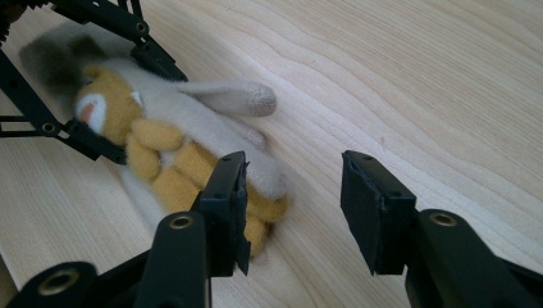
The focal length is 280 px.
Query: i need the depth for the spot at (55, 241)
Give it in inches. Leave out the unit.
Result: 6.8
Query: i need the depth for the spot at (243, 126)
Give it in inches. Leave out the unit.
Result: 7.1
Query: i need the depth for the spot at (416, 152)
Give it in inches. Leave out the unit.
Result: 6.7
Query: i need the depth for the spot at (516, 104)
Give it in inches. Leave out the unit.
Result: 6.8
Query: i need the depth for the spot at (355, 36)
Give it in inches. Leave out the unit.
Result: 8.2
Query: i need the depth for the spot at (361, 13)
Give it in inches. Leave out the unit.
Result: 8.4
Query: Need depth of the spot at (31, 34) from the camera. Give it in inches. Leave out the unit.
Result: 9.8
